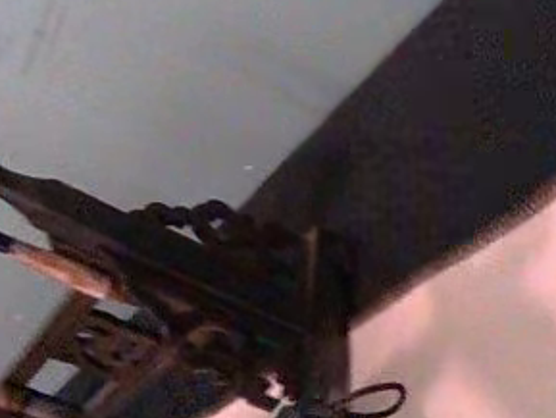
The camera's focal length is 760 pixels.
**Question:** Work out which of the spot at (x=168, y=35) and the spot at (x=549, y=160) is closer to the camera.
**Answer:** the spot at (x=549, y=160)

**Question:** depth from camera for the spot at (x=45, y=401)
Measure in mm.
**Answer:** 365 mm

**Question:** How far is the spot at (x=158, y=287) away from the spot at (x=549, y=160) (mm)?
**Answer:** 140 mm

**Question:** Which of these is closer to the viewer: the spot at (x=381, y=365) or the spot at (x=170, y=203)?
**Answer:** the spot at (x=381, y=365)

